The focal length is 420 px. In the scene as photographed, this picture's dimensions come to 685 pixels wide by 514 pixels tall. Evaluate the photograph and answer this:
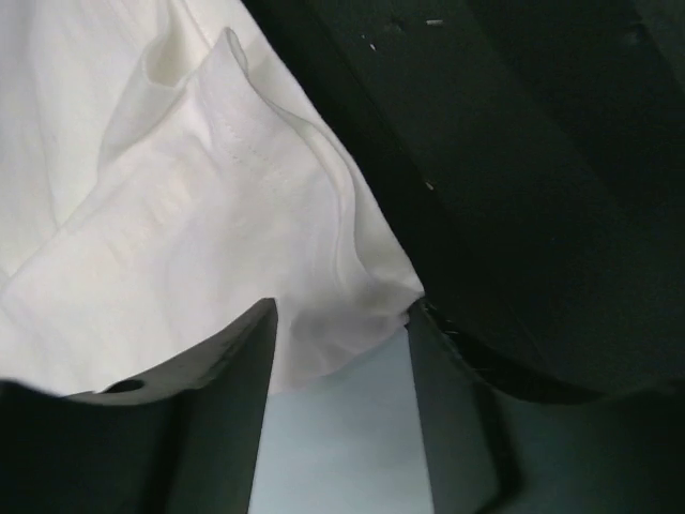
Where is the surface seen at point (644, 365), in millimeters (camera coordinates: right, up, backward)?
(84, -31, -116)

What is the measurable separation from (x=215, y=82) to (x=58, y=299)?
0.147m

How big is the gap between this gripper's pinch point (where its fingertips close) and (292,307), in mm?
17

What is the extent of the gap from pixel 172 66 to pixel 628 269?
148 millimetres

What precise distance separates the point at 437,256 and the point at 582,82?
5.8 centimetres

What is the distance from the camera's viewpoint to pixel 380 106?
11.7 centimetres

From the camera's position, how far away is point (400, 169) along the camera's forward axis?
12.2cm

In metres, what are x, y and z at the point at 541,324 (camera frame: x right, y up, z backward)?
(0.058, -0.020, -0.124)

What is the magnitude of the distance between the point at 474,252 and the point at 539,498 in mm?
75

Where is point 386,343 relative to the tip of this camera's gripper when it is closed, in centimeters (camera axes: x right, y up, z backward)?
(1.7, -1.3, 0.0)

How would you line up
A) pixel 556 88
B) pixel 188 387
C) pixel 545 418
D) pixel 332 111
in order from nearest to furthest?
pixel 545 418 → pixel 188 387 → pixel 556 88 → pixel 332 111

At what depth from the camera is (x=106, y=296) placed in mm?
191

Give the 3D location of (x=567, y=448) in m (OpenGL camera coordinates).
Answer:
(0.027, -0.023, -0.050)

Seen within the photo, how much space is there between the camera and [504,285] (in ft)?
0.406

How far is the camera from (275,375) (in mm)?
163

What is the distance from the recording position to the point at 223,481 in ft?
0.283

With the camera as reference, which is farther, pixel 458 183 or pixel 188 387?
pixel 458 183

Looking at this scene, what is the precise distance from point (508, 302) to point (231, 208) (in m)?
0.095

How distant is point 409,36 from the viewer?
4.21 inches

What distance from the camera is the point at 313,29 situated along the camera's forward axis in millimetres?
116

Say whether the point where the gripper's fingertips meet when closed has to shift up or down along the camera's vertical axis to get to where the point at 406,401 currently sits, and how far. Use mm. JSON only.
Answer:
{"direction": "down", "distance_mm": 36}

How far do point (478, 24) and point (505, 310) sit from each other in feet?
0.259

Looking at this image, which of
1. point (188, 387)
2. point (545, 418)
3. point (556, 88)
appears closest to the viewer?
point (545, 418)

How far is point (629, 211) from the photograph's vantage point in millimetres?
103

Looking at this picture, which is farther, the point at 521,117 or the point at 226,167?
the point at 226,167

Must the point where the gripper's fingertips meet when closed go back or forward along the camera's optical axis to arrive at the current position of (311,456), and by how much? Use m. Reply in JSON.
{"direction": "forward", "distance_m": 0.039}
